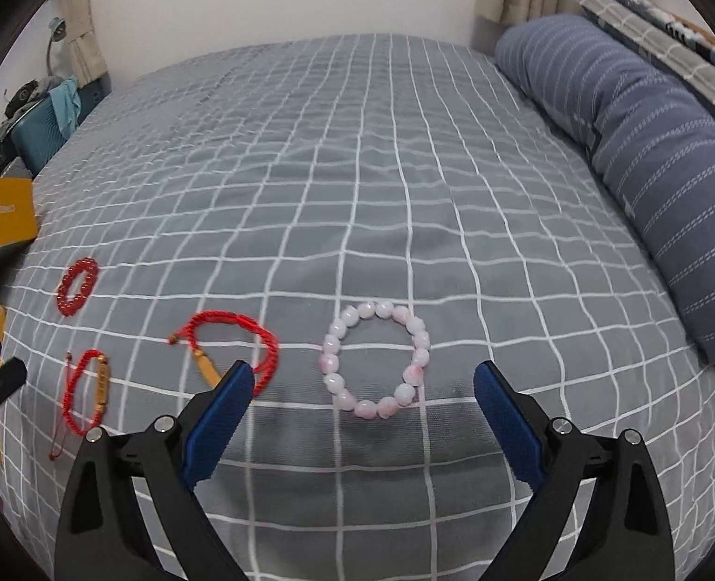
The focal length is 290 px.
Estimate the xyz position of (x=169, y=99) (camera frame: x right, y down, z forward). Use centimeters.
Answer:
(-51.2, -50.8, 52.0)

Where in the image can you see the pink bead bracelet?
(375, 358)

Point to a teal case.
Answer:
(33, 133)

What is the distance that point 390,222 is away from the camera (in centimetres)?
23.5

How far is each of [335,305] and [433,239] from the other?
0.098 metres

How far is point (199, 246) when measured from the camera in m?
0.220

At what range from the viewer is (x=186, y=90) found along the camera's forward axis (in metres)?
0.529

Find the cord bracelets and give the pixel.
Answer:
[228, 342]

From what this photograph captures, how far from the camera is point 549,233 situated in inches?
9.21

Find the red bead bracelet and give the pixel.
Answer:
(76, 287)

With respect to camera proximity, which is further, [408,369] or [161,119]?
[161,119]

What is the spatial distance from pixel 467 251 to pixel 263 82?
2.024 ft

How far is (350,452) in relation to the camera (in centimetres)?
13.5

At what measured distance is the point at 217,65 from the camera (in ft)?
1.898

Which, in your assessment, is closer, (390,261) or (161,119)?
(390,261)

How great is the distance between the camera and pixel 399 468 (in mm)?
129

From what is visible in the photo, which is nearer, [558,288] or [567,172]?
[558,288]

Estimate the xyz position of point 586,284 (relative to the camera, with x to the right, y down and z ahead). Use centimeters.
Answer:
(19.8, -0.5, 19.1)

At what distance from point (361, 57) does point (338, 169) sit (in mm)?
519

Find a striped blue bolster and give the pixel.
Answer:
(639, 146)

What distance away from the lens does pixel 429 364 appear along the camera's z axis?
16.3 centimetres

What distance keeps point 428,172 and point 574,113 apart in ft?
1.178
